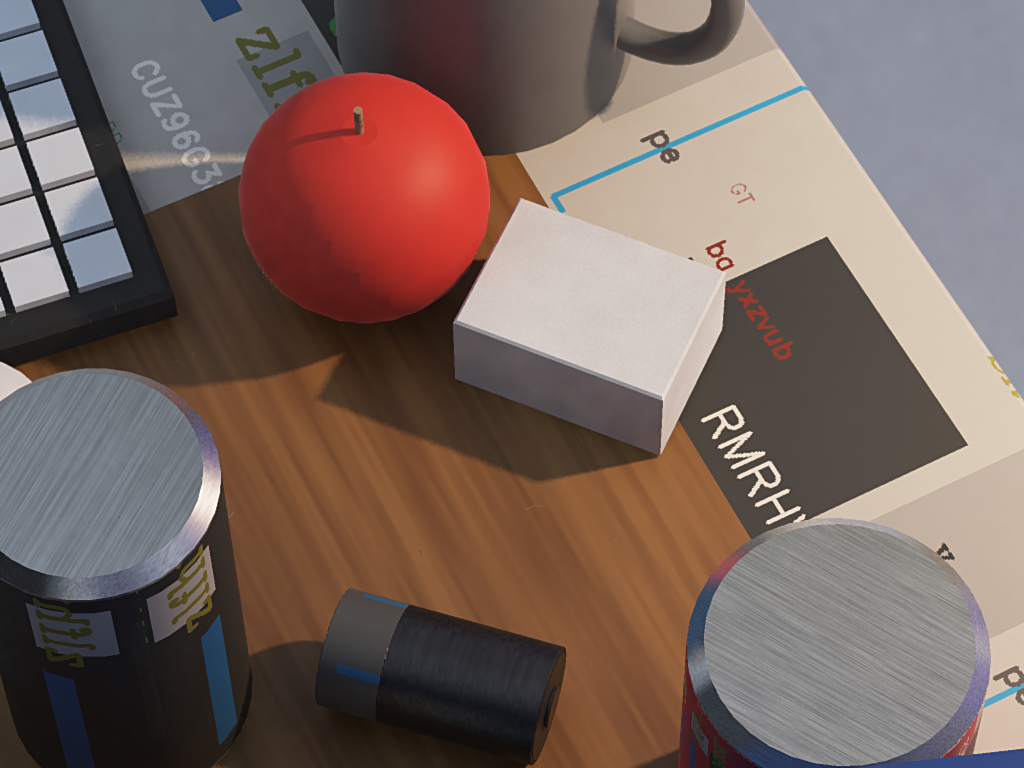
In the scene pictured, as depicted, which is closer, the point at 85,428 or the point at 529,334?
the point at 85,428

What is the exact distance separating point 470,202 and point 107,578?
7.69 inches

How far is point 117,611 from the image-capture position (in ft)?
2.986

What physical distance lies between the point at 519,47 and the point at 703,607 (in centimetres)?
22.3

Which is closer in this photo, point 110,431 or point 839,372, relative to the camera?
point 110,431

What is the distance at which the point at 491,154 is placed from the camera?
111.3 centimetres

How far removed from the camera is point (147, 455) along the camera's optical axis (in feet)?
3.016

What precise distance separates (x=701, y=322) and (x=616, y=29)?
10.4 cm

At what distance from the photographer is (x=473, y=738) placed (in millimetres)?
992

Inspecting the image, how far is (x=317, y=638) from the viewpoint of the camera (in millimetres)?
1030

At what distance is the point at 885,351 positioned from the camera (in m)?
1.077

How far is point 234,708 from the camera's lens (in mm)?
996

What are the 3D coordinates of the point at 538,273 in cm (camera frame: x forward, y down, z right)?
(105.4, -3.1, 0.7)

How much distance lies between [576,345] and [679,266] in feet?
0.129

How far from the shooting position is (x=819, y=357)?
42.37 inches

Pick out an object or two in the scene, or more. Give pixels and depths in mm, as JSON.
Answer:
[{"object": "battery", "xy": [440, 676], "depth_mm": 988}, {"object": "box", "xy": [589, 325], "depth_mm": 1045}]

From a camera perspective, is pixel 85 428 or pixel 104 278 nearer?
pixel 85 428

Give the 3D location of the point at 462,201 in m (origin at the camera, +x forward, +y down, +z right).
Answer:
(1.045, -0.051, -0.014)
